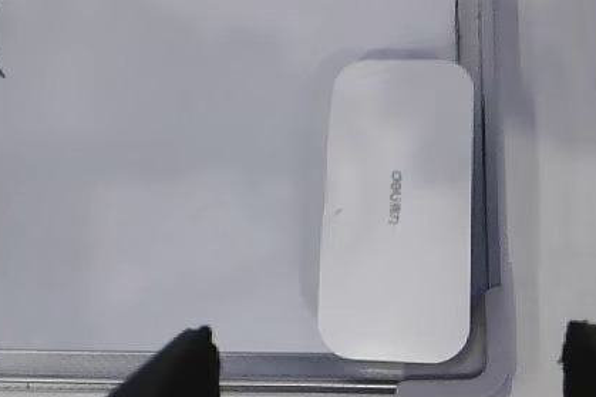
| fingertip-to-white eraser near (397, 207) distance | 17.2 cm |
